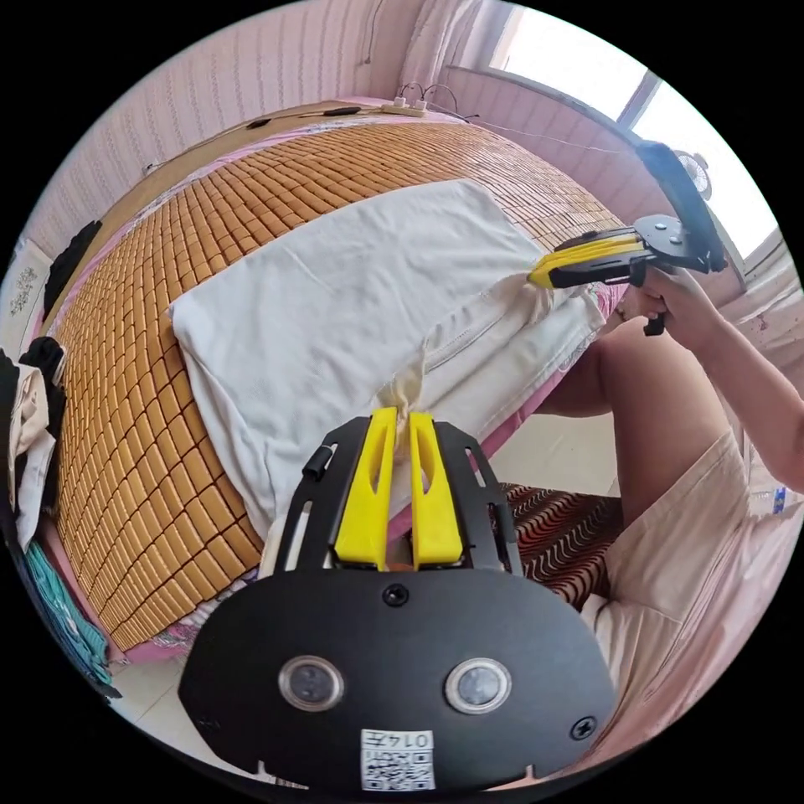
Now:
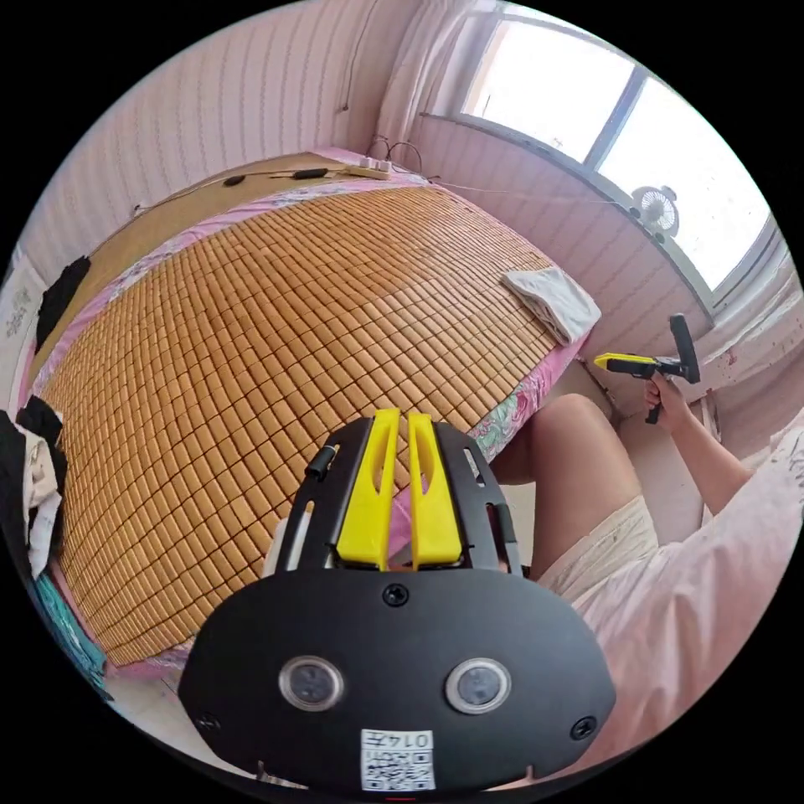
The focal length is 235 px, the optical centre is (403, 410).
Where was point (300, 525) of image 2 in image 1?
on the gripper
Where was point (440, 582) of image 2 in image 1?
on the gripper
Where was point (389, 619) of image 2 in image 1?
on the gripper
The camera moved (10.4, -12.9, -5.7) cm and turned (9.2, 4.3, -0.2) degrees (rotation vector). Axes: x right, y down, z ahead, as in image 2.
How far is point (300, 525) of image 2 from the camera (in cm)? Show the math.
In image 1: it moves with the camera, so can't triangulate
Depth by eye ≈ 6.6 cm
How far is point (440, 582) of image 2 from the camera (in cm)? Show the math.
In image 1: it moves with the camera, so can't triangulate
Depth by eye ≈ 4.8 cm
